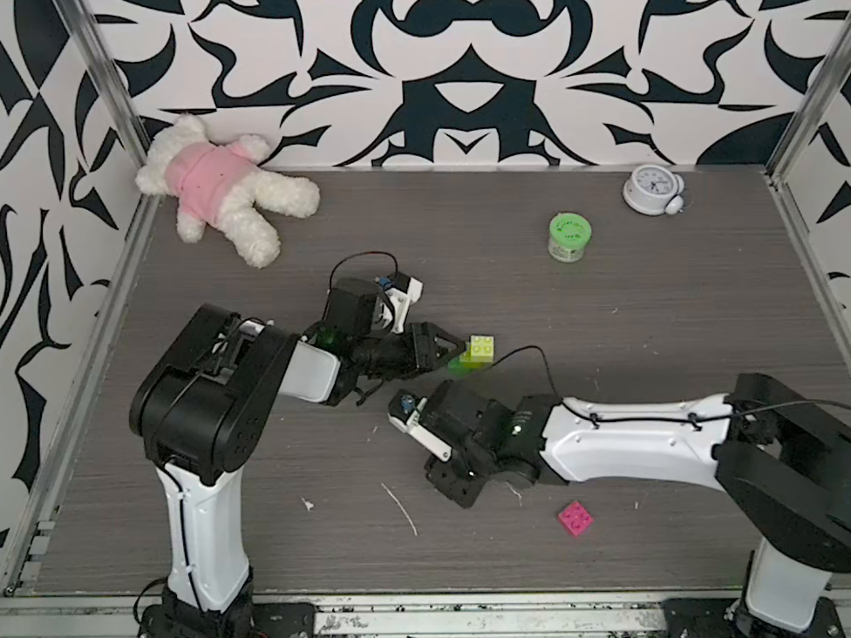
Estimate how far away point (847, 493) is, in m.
0.474
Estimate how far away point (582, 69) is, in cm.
111.5
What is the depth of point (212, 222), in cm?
109.0
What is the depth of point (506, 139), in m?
1.228
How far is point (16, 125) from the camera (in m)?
0.884
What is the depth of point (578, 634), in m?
0.766
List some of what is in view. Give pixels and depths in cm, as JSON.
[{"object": "small white alarm clock", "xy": [655, 189], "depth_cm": 115.6}, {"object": "white plush toy pink shirt", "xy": [212, 182], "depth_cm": 108.0}, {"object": "green lidded jar", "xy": [569, 232], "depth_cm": 108.0}, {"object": "pink lego brick", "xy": [575, 519], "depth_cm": 82.1}]
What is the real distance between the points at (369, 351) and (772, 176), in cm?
87.2
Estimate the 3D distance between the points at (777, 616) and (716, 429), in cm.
27.2
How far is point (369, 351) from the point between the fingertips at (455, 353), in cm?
16.0
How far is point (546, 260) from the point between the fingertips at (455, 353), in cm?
24.8
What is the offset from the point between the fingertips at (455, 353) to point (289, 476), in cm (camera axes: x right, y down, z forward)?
-22.2, 14.7, -9.0
